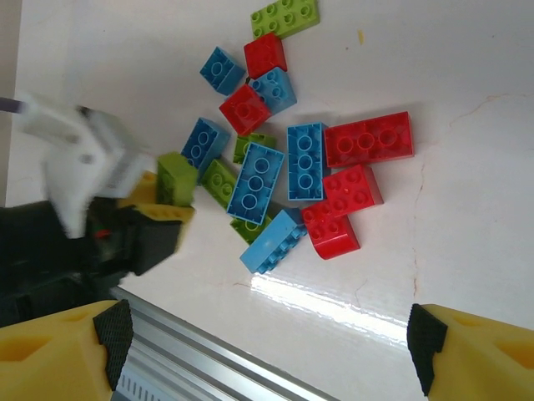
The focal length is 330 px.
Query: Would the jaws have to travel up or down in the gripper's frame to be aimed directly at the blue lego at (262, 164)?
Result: It's down.
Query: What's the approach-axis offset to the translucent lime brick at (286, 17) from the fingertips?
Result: Roughly 0.270 meters.
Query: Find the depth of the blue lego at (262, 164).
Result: Depth: 0.281 meters.
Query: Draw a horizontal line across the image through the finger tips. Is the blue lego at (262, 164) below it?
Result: No.
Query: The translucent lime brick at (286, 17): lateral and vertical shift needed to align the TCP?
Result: Translate 0.015 meters right and 0.088 meters up.
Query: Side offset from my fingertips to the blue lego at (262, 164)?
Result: About 0.006 meters left, I think.
